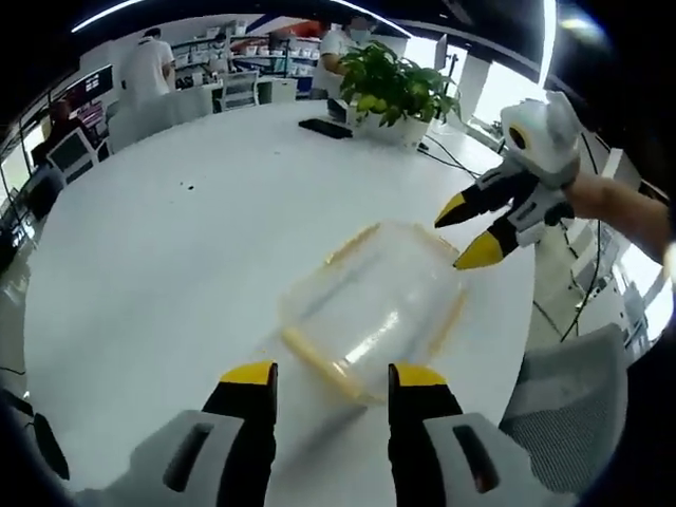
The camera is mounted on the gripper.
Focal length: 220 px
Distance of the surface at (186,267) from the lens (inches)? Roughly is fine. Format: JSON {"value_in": 9}
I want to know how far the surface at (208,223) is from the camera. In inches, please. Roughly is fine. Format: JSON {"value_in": 11}
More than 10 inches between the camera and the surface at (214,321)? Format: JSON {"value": false}
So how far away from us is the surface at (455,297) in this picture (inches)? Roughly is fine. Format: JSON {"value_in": 11}
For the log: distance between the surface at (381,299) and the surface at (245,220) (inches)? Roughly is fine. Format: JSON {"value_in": 8}
